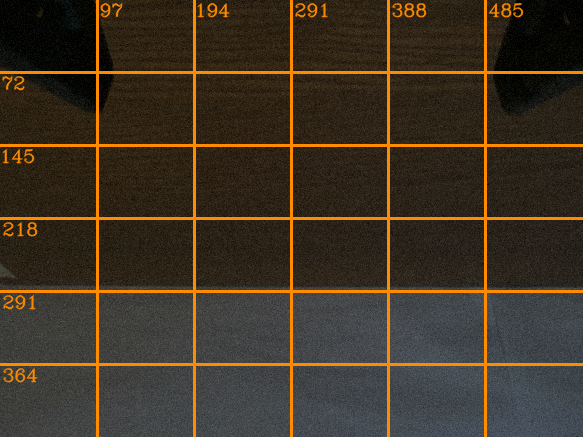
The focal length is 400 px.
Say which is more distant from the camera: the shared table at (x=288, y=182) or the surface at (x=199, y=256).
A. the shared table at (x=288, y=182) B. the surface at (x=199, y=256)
B

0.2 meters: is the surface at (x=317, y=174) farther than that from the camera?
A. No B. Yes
B

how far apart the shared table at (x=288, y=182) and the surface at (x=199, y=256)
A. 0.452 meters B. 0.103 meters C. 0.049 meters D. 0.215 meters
D

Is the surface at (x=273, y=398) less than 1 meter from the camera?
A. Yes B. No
A

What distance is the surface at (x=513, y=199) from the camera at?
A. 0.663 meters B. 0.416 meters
B

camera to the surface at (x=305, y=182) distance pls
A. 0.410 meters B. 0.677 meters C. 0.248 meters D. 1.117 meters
A

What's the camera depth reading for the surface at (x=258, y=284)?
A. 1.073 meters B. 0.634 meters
B

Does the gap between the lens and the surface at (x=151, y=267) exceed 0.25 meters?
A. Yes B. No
A

